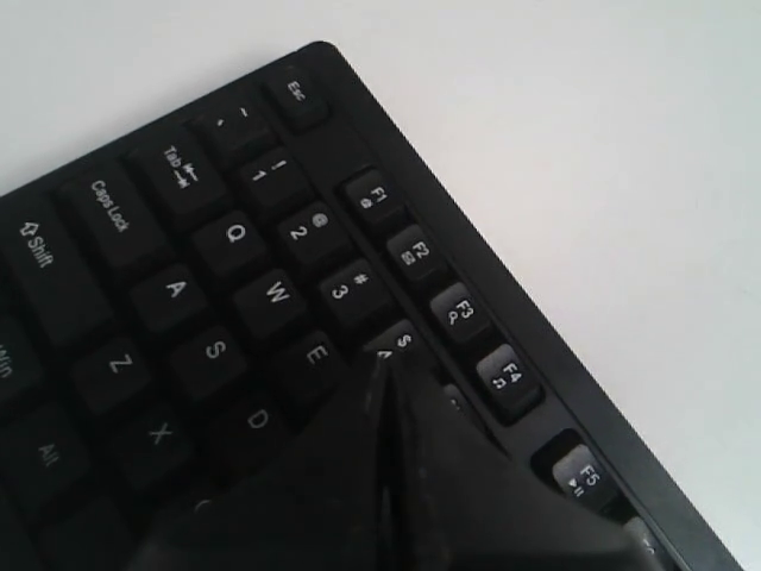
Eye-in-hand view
Within 2.1 centimeters, is the end effector aimed at the keyboard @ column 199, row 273?
Answer: no
